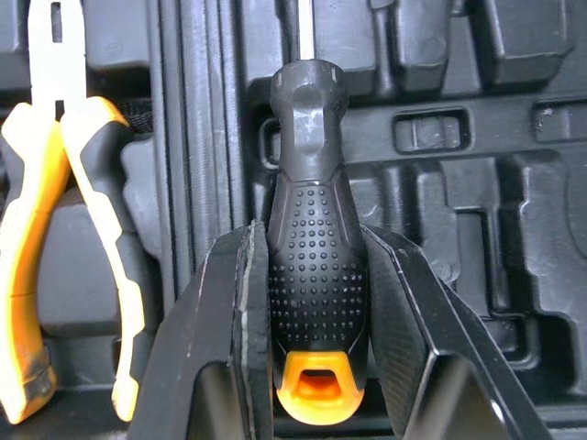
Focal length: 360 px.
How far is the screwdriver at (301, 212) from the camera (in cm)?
8.1
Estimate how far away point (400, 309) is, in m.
0.064
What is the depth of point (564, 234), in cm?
10.2
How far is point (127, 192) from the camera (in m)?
0.111
